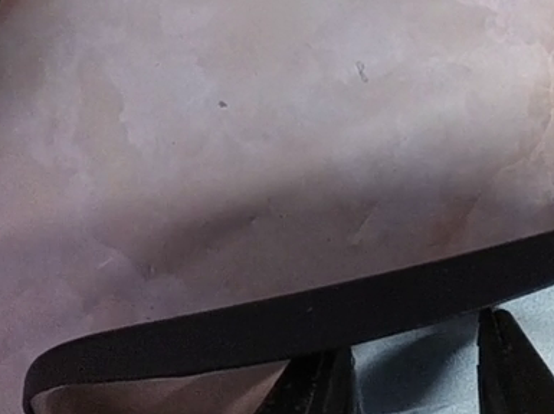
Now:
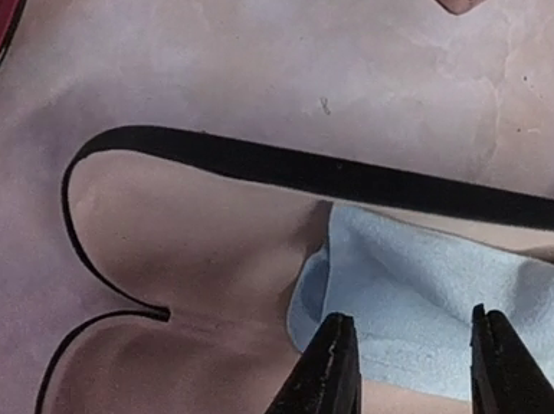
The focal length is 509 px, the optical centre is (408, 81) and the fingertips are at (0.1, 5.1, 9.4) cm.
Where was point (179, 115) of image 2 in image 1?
[193, 83]
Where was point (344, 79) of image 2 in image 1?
[383, 42]
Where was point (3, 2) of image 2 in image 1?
out of view
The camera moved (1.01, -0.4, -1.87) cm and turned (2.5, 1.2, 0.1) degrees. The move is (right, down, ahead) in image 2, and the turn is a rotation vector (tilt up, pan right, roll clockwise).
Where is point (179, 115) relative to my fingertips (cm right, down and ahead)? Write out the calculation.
Same point in image 1: (193, 83)
Lens distortion: too large to triangulate
Depth by eye ≈ 13.8 cm
Right of the camera ≈ -6.7 cm
Down from the camera ≈ 1.0 cm
Offset = (right, down, depth) - fingertips = (-6.7, 1.0, 13.8) - (0.1, 5.1, 9.4) = (-6.8, -4.1, 4.4) cm
Would the fingertips close on that exact spot? no
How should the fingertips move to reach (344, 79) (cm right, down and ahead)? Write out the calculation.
Same point in image 1: (383, 42)
Lens distortion: small
With the camera's turn undone = (383, 42) rotated by (-2.5, -1.2, -0.1) degrees = (372, 64)
Shift in x = 372 - 344 = 28 px
Pixels from centre = 372 - 408 = -36 px
Depth = (focal length · move right - pixels from centre · move ahead) / shift = (509 · 1.01 - (-36) · (-1.87)) / 28 = (514.09 - 67.32) / 28 = 446.77 / 28 = 16.0 cm
Right of the camera = (x - centre x) · depth / focal length = (344 - 408) · 16.0 / 509 = -2.0 cm
Down from the camera = (y - centre y) · depth / focal length = (79 - 81) · 16.0 / 509 = -0.1 cm
Offset = (right, down, depth) - fingertips = (-2.0, -0.1, 16.0) - (0.1, 5.1, 9.4) = (-2.1, -5.2, 6.6) cm
Would the fingertips close on that exact spot? no
